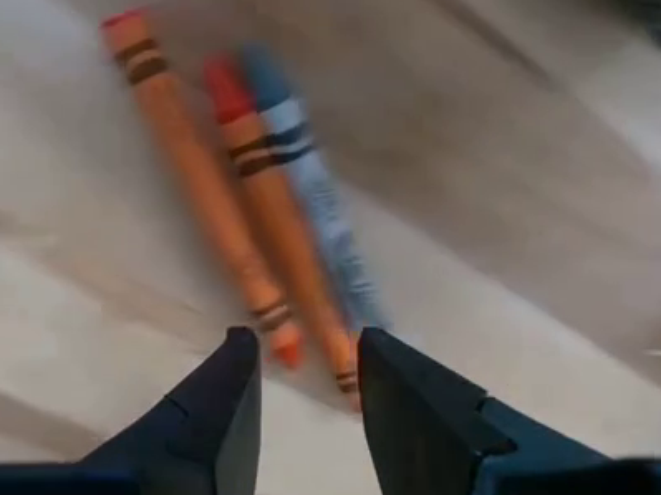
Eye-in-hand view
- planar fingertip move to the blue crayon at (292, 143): Left: 1 cm, then up: 4 cm
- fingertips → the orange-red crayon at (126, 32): 7 cm
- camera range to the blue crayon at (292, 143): 11 cm
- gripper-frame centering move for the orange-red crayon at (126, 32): Left: 4 cm, then up: 6 cm
